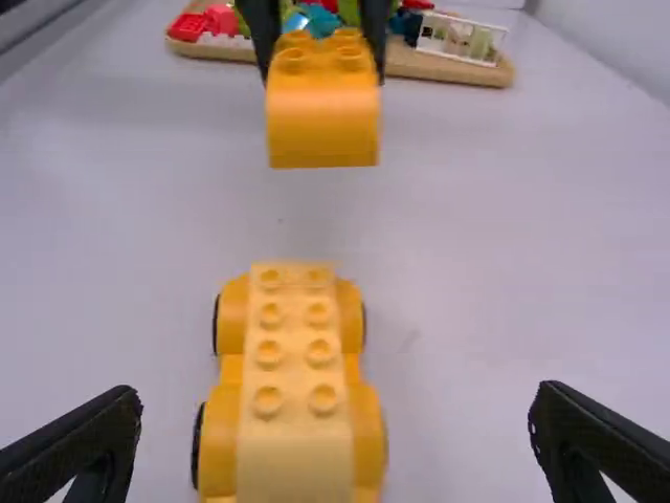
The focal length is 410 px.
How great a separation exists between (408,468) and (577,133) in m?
0.36

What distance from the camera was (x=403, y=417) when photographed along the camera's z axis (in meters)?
0.16

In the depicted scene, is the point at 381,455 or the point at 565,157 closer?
the point at 381,455

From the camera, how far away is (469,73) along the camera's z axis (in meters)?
0.45

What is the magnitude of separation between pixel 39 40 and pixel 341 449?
458 mm

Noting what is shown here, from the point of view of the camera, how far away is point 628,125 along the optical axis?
413 millimetres

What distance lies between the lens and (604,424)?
0.231 ft

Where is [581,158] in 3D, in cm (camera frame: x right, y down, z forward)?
(20.8, -8.3, 34.6)

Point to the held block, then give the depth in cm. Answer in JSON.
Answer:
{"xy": [322, 110], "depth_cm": 11.8}

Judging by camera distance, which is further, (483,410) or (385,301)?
(385,301)

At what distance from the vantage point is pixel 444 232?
0.826ft

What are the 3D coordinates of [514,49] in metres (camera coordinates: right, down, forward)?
(0.247, -0.287, 0.565)

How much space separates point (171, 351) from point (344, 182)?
158mm

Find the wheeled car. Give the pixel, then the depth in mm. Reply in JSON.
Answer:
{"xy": [296, 356], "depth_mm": 131}

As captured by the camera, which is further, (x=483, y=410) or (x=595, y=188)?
(x=595, y=188)

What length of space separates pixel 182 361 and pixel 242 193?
0.396 ft

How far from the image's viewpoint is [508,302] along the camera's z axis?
0.703 feet

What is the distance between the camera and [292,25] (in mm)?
430

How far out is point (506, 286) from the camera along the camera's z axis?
0.22 meters
